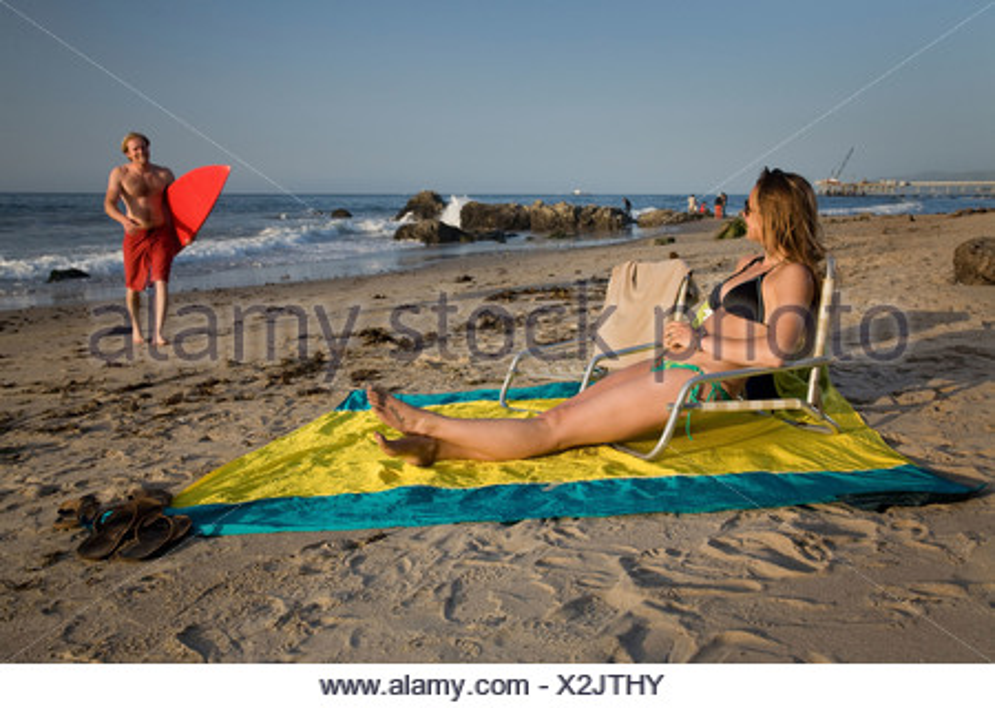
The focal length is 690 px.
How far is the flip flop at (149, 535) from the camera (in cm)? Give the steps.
Endpoints: (121, 559), (185, 516)
True size ≈ 30.6 cm
Size in the image = √((185 - 121)² + (559 - 516)²) = 77 px
Depth = focal length · true size / size in the image = 690 · 30.6 / 77 = 274.2 cm
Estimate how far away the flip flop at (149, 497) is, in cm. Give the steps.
Endpoints: (128, 493), (172, 501)
True size ≈ 19.2 cm
Size in the image = √((172 - 128)² + (501 - 493)²) = 45 px
Depth = focal length · true size / size in the image = 690 · 19.2 / 45 = 294.4 cm
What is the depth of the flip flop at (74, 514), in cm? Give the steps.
Endpoints: (56, 511), (99, 511)
True size ≈ 18.0 cm
Size in the image = 99 - 56 = 43 px
Depth = focal length · true size / size in the image = 690 · 18.0 / 43 = 288.8 cm
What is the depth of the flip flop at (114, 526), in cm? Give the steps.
Endpoints: (83, 559), (149, 498)
True size ≈ 35.3 cm
Size in the image = √((149 - 83)² + (559 - 498)²) = 90 px
Depth = focal length · true size / size in the image = 690 · 35.3 / 90 = 270.6 cm
